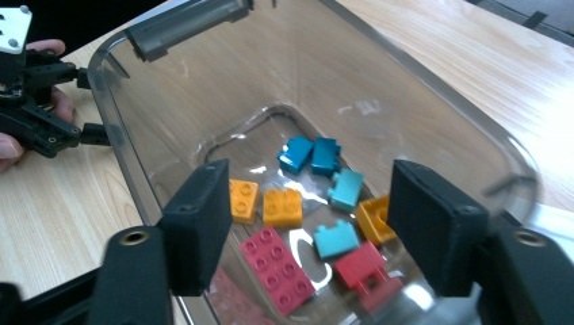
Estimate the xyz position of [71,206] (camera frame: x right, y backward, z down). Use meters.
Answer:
(-0.210, -0.285, 0.043)

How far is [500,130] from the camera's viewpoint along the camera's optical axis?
5.47 inches

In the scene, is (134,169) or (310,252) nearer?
(134,169)

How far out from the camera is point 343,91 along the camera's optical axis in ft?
0.795

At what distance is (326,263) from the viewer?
0.238m

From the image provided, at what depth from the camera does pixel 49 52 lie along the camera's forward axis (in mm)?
316

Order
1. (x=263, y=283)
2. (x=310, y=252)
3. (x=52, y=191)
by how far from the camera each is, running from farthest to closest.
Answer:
(x=52, y=191) > (x=310, y=252) > (x=263, y=283)

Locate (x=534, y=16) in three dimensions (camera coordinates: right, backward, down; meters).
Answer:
(1.073, -1.268, -0.630)

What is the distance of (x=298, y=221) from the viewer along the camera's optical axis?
0.810 feet

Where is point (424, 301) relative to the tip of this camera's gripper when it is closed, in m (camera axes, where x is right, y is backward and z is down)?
(0.048, -0.008, 0.051)

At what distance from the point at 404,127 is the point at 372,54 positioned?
0.053 metres

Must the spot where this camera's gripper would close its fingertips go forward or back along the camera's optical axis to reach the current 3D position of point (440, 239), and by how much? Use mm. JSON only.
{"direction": "back", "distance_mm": 39}

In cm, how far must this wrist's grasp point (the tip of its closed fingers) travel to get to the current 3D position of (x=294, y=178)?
16.6

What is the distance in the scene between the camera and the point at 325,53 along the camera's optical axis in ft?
0.761

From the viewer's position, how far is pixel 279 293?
21.8 centimetres

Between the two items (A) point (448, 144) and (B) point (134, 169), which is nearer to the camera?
(B) point (134, 169)

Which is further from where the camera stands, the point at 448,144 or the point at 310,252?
the point at 310,252

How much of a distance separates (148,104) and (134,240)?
0.191 meters

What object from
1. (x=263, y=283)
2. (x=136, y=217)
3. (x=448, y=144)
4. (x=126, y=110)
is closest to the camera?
(x=448, y=144)

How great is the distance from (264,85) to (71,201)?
22.3 cm

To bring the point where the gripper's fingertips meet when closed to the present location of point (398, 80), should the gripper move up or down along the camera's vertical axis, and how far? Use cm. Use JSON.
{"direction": "up", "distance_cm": 5.6}

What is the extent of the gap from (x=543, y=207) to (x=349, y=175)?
0.157 metres

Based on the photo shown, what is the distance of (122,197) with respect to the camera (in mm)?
285

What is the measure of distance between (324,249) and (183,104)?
17.5 cm

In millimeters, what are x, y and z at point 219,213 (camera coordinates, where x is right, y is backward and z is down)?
(-20, -90, 16)

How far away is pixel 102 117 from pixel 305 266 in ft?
0.585

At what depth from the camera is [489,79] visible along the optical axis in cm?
31.7
